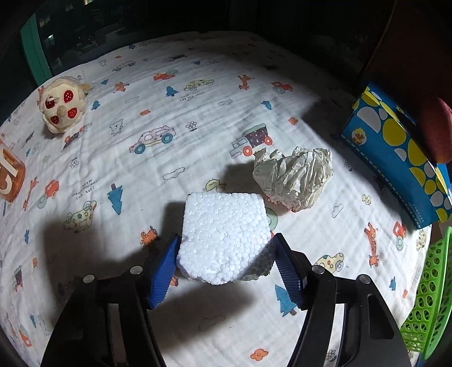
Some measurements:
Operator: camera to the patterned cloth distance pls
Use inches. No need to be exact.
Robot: Roughly 8 inches from the viewpoint.
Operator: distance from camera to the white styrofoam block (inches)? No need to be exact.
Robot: Around 4 inches.
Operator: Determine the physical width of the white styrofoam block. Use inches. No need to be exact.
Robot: Somewhere near 2 inches.
